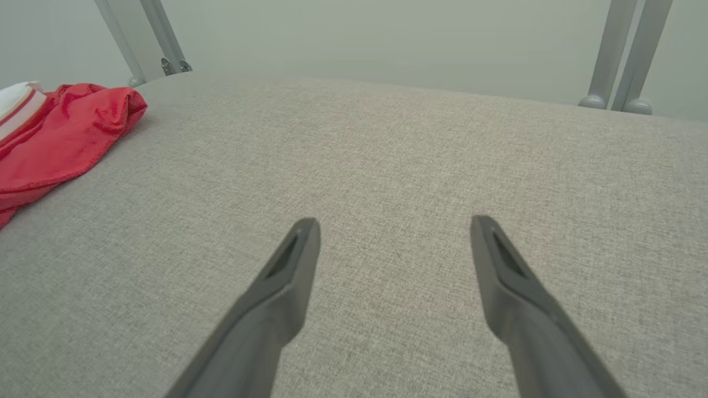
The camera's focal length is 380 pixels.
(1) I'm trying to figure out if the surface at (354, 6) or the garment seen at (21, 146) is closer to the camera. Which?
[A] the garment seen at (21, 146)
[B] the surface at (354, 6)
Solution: A
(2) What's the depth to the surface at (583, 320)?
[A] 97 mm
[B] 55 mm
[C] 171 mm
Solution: C
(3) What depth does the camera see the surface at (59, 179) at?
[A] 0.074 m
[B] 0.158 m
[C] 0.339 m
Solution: C
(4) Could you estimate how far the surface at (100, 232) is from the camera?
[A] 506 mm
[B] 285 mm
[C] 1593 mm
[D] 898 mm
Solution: B
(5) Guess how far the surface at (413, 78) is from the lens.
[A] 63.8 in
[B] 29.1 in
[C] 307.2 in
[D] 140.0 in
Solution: B
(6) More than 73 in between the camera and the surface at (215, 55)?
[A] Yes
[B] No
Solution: B
